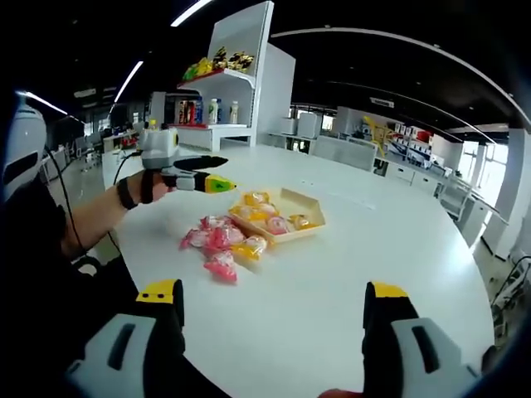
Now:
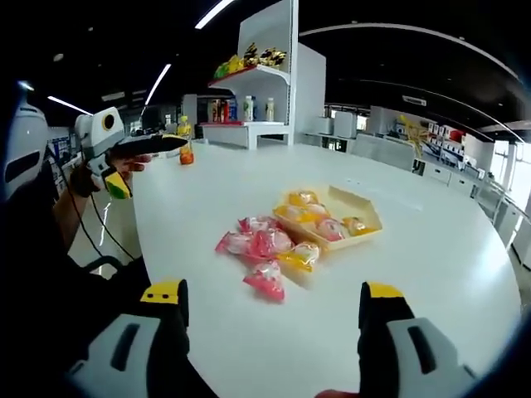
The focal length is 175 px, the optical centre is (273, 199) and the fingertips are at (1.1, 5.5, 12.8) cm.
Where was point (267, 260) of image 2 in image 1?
[222, 250]
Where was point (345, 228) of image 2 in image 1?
[291, 224]
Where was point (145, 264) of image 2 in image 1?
[124, 261]
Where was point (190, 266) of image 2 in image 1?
[160, 258]
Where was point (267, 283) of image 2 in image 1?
[222, 268]
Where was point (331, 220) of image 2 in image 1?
[278, 218]
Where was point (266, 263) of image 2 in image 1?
[221, 252]
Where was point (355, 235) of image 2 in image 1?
[299, 229]
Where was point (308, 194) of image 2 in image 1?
[261, 195]
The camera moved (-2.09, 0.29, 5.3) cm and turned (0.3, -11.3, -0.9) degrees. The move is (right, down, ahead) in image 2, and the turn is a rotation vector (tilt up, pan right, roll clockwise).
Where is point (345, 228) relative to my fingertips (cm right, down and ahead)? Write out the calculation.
Same point in image 1: (291, 224)
Lens distortion: too large to triangulate
Depth by eye ~ 29.2 cm
Right of the camera ~ 12.9 cm
Down from the camera ~ 5.2 cm
Offset = (right, down, depth) - fingertips = (12.9, 5.2, 29.2) - (1.1, 5.5, 12.8) = (11.8, -0.3, 16.4) cm
Between the fingers? no
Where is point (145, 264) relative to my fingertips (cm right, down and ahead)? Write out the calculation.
Same point in image 1: (124, 261)
Lens distortion: too large to triangulate
Depth by eye ~ 20.0 cm
Right of the camera ~ -19.4 cm
Down from the camera ~ 9.9 cm
Offset = (right, down, depth) - fingertips = (-19.4, 9.9, 20.0) - (1.1, 5.5, 12.8) = (-20.5, 4.4, 7.2) cm
Between the fingers? no
